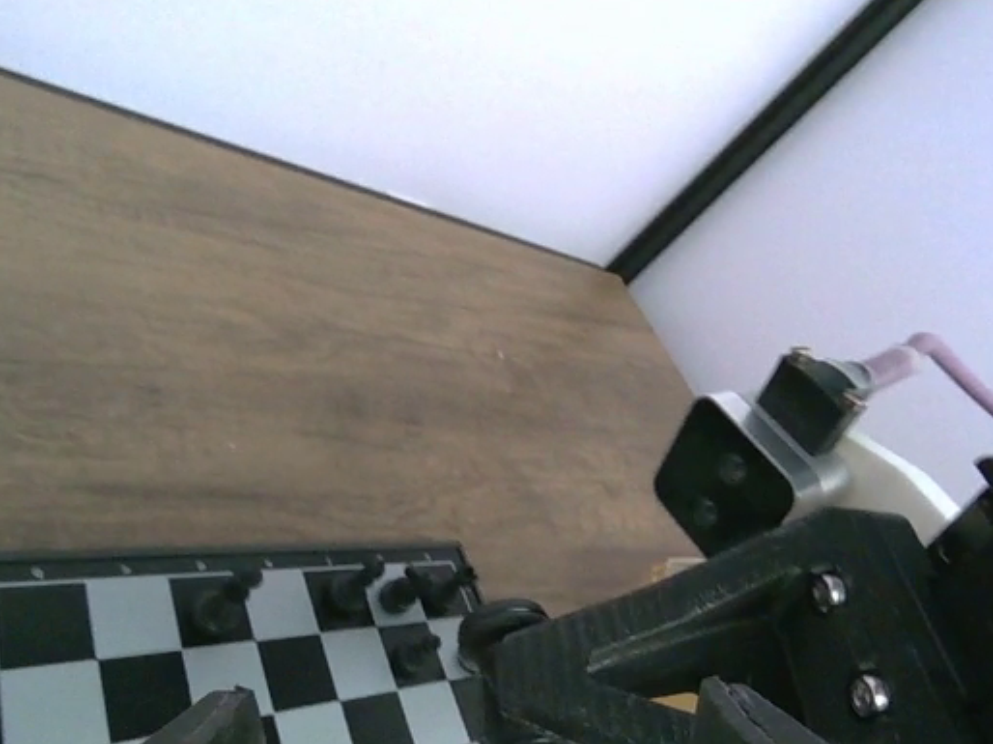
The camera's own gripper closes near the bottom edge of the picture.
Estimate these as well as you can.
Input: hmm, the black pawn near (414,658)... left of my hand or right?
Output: Left, judging by the image.
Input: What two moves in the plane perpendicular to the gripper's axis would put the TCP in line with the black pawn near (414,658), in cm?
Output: Shift 3 cm to the left and 16 cm down.
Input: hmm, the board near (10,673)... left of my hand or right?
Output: Left, judging by the image.
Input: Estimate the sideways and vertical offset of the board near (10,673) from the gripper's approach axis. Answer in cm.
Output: The sideways and vertical offset from the gripper's axis to the board near (10,673) is 16 cm to the left and 10 cm down.
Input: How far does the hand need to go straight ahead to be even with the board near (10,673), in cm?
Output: That'd be 13 cm.
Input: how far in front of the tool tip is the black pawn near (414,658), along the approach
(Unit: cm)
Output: 21 cm or so.
